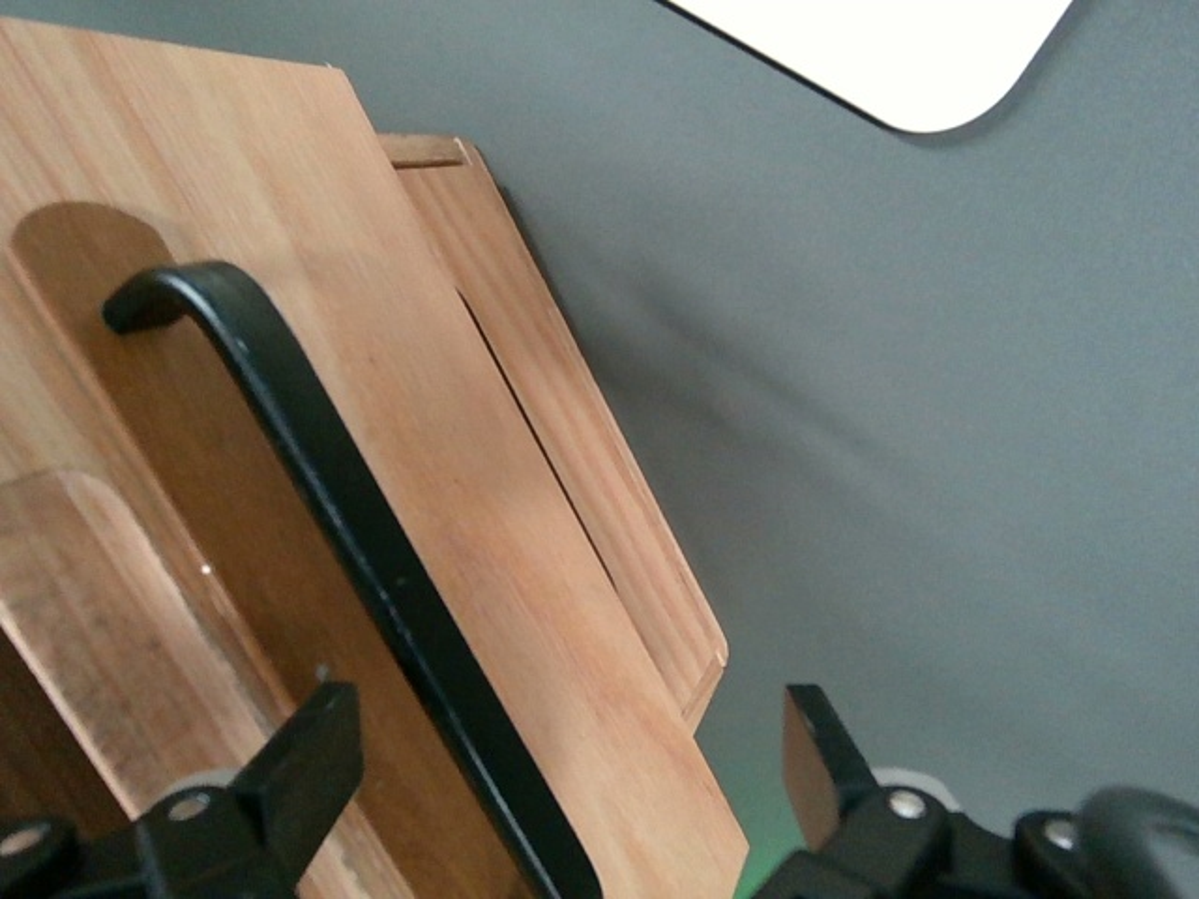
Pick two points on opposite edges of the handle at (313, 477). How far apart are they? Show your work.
Physical span ≈ 13.2 cm
Edge pixels: (155, 267), (556, 798)
Span in the image = √((556 − 155)² + (798 − 267)²) = 665 px
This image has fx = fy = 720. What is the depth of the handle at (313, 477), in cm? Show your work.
Depth = focal length × physical span ÷ span in the image = 720 × 13.2 ÷ 665 = 14.3 cm
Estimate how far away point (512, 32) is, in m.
0.37
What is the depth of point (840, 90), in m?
0.31
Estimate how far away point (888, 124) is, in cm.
30.8
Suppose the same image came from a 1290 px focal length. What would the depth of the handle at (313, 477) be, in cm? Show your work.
Depth = focal length × physical span ÷ span in the image = 1290 × 13.2 ÷ 665 = 25.6 cm
